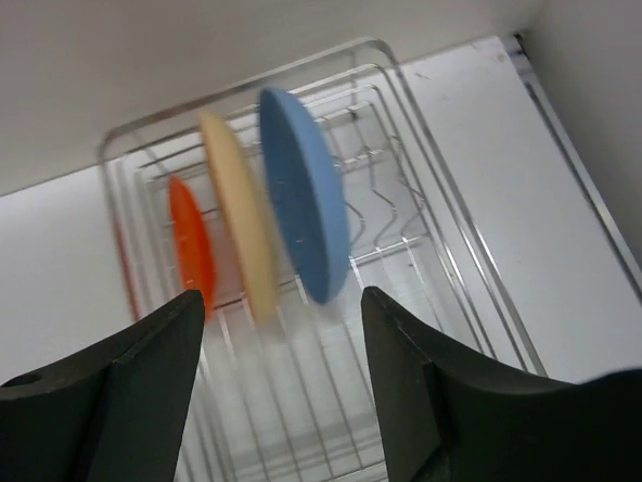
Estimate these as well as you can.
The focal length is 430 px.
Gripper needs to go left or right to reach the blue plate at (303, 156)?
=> Right, judging by the image.
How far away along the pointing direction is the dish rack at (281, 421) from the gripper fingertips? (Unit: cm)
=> The dish rack at (281, 421): 5.8 cm.
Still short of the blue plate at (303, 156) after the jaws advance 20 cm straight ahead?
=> No
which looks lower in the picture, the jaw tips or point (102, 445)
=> In the picture, point (102, 445) appears lower than the jaw tips.
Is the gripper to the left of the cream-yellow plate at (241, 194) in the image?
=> No
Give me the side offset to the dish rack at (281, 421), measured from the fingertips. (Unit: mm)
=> Roughly 11 mm to the left for the dish rack at (281, 421).
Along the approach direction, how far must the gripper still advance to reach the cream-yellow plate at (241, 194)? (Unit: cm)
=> 12.9 cm along the approach axis.
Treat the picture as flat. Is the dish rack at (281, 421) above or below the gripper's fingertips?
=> The dish rack at (281, 421) appears below the gripper's fingertips in the picture.
